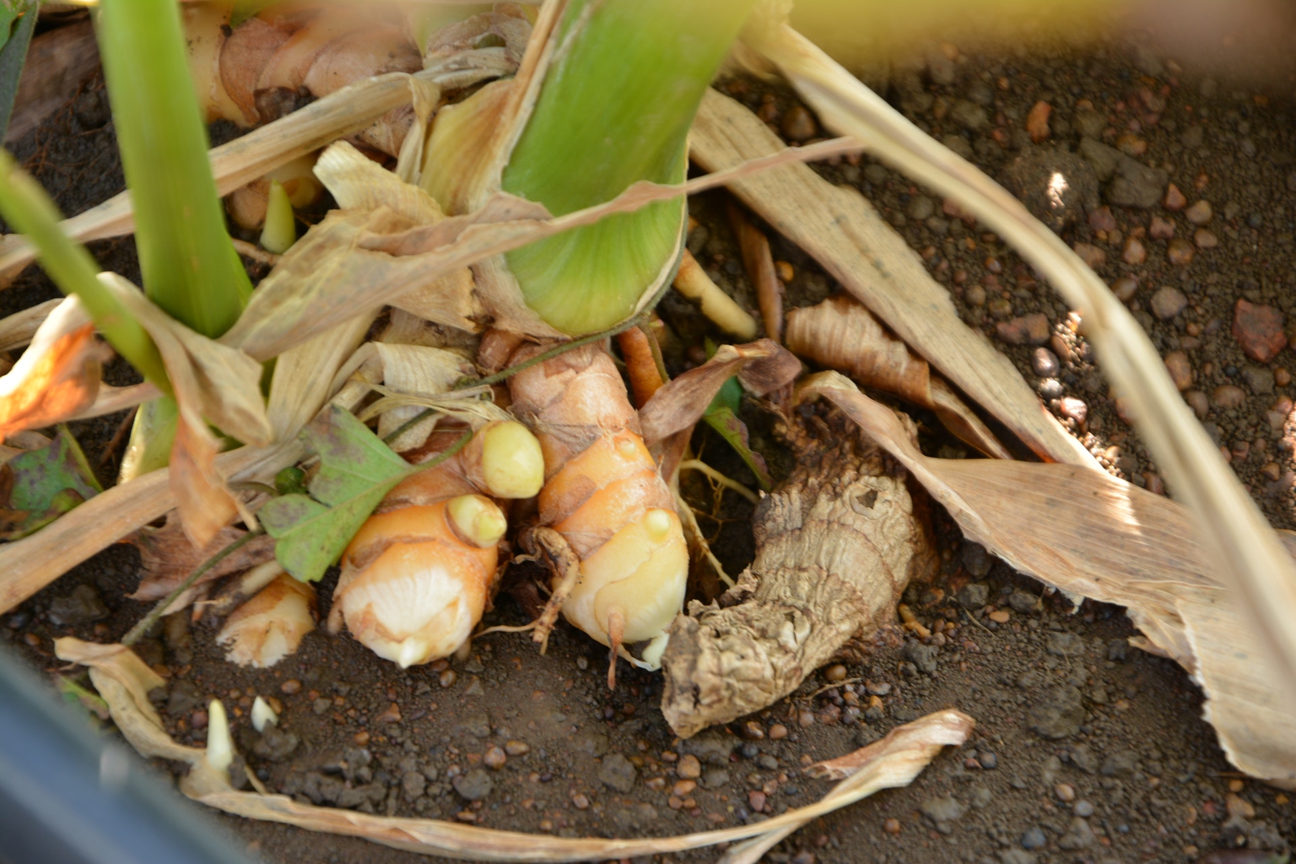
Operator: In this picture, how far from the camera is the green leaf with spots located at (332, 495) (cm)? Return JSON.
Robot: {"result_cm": 27.7}
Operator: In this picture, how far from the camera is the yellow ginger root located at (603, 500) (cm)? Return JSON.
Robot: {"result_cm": 29.9}
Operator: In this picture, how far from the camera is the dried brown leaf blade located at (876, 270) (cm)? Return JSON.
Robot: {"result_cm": 33.7}
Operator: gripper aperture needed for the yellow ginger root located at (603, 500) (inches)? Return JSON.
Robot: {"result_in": 1.1}
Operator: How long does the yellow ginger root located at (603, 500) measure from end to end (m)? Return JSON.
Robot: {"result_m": 0.071}
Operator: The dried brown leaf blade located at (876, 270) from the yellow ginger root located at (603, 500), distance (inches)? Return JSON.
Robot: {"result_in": 3.7}
